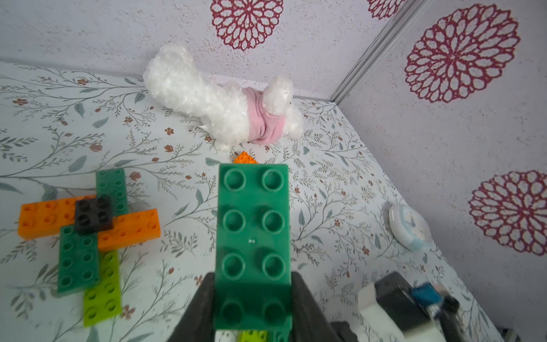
What is the true 3D distance from point (43, 67) to point (171, 301), in cm? Just the number.
46.0
I'd like to know how much farther point (476, 333) is than the dark green brick near (252, 221) from where the camera is. In cm, please. Just the number.
37.5
Does point (171, 301) fall at a range of less than 16cm from the camera?
No
Point (487, 143) is how far from the camera, in cm? Just the number.
52.1
Quick one: depth of point (43, 67), in cm? Just the number.
32.9
